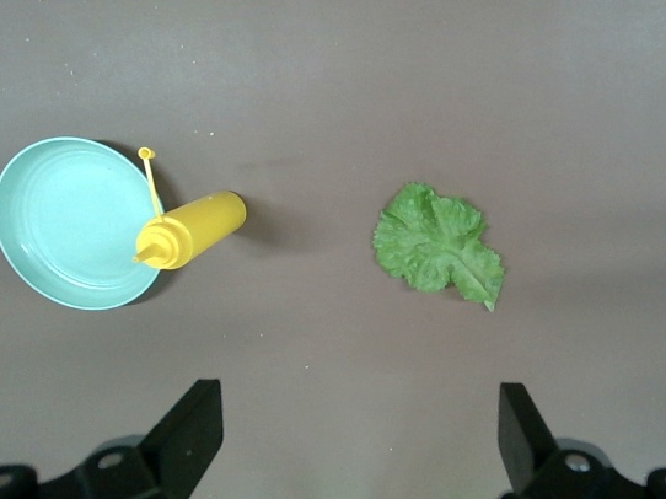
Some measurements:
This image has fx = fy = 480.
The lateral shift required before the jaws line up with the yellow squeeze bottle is 16.5cm to the left.
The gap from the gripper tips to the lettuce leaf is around 36.7cm.
